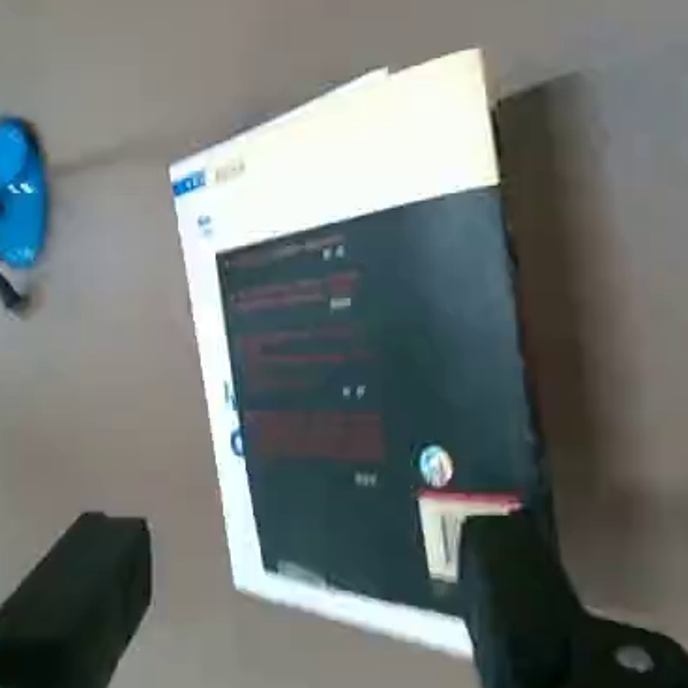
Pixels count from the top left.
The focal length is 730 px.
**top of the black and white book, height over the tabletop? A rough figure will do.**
Approx. 5cm.

